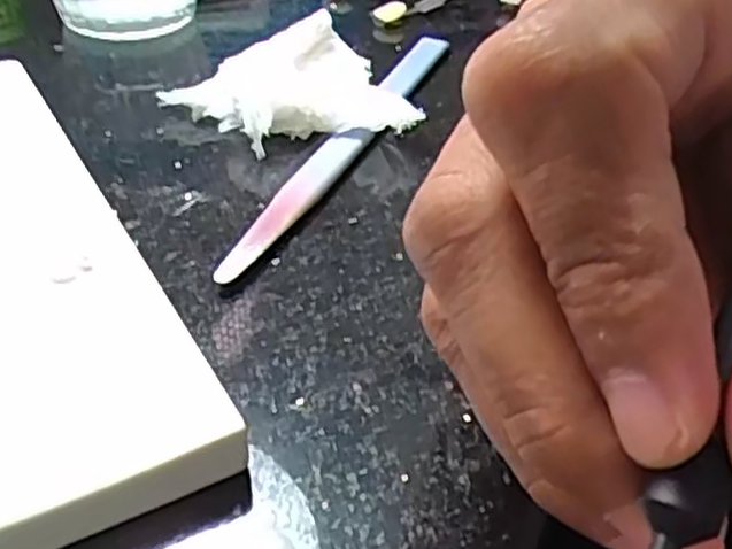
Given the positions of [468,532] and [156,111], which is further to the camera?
[156,111]

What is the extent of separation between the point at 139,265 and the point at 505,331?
9.3cm

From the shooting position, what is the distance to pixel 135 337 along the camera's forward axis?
0.527 feet

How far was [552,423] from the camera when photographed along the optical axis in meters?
0.097

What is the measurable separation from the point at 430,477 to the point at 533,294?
0.176ft

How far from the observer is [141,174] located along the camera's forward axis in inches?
8.37

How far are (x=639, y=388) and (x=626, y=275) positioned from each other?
12mm

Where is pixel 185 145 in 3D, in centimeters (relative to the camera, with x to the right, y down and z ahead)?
(-4.9, -3.5, 22.9)

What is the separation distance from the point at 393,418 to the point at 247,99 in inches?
4.37

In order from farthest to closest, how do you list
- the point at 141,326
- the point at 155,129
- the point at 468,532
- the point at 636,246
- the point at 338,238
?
the point at 155,129 → the point at 338,238 → the point at 141,326 → the point at 468,532 → the point at 636,246

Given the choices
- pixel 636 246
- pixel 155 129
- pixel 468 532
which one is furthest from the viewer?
pixel 155 129

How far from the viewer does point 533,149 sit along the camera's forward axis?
0.090m

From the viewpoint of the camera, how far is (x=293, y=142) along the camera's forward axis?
226mm

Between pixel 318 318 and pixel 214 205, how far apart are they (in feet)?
0.159

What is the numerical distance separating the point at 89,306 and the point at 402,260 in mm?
68

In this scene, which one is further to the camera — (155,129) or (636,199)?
(155,129)

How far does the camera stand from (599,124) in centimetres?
8.7

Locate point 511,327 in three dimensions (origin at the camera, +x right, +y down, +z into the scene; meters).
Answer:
(0.017, 0.006, 0.099)

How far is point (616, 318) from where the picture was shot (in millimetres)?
88

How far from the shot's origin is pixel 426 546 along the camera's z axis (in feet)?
0.429

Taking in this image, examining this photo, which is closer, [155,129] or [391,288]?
[391,288]

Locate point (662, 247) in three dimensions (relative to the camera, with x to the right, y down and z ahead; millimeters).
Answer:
(31, -3, 86)

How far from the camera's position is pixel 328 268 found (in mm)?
184
